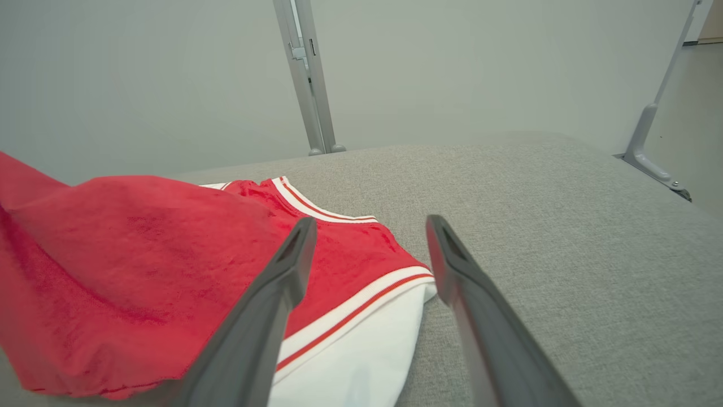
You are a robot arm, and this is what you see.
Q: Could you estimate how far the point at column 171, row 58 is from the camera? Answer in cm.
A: Approximately 61.7 centimetres
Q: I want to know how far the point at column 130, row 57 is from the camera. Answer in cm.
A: Approximately 60.3 centimetres
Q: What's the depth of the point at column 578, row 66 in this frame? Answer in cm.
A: Approximately 72.1 centimetres
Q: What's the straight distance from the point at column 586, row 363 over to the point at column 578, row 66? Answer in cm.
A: Approximately 85.0 centimetres
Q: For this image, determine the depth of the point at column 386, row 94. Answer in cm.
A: Approximately 71.4 centimetres
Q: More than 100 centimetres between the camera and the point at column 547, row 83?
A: No
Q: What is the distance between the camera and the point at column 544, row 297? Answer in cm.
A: Approximately 19.9 centimetres
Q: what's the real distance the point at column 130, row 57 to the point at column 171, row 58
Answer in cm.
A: Approximately 8.9 centimetres
